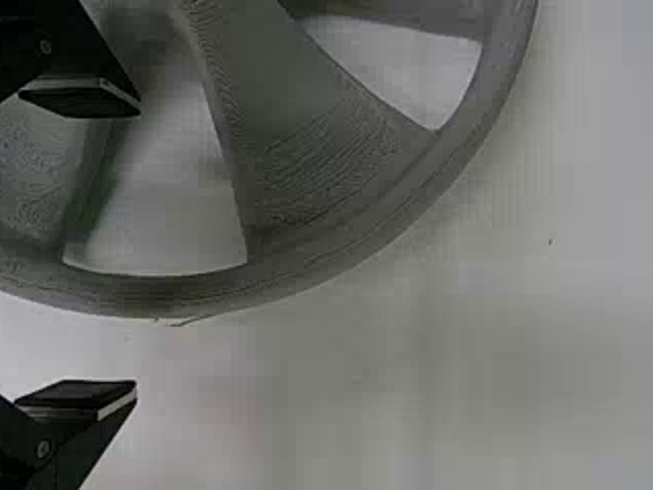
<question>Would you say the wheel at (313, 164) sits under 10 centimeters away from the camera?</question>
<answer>No</answer>
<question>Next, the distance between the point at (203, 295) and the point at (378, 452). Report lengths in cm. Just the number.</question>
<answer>11.2</answer>
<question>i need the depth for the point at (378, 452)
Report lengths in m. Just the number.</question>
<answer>0.202</answer>
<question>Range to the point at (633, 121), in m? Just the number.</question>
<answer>0.212</answer>
